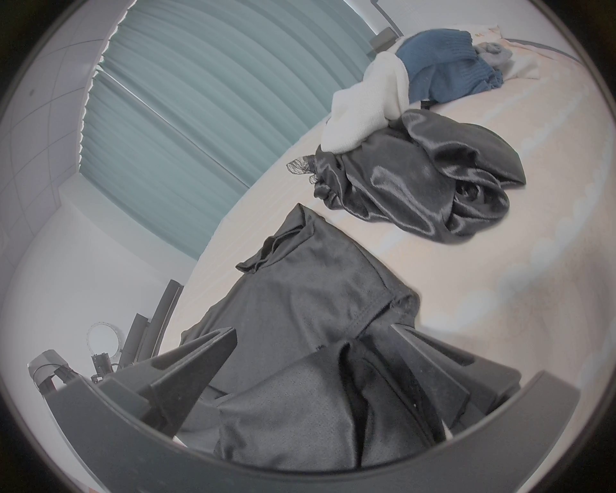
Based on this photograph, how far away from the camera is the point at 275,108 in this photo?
1092 mm

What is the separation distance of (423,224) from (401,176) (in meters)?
0.04

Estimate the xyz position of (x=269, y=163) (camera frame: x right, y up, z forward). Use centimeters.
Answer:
(-34.9, 76.1, 141.3)

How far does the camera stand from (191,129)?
3.655 feet

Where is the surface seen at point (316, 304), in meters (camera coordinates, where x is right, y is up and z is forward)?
(0.008, -0.050, 0.142)

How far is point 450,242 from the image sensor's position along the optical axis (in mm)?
90

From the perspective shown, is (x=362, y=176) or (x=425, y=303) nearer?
(x=425, y=303)

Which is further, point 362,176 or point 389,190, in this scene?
point 362,176

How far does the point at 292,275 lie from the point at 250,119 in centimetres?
151.6

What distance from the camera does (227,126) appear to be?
1.15 m

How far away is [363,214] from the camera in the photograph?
16.3 cm

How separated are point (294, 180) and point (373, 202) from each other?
349 millimetres

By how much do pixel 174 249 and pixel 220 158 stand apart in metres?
1.64

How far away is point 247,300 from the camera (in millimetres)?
229

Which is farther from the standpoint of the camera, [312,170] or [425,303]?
[312,170]

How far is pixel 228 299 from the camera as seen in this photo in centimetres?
26.9

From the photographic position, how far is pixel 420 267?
4.03 inches

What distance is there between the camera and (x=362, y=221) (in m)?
0.17

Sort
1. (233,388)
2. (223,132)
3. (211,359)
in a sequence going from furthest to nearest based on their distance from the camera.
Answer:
(223,132), (233,388), (211,359)

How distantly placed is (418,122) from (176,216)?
7.865 ft

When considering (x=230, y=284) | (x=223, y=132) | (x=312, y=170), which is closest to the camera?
(x=312, y=170)

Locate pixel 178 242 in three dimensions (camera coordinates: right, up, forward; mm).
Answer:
(-1893, 63, 2051)

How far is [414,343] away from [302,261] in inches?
5.64
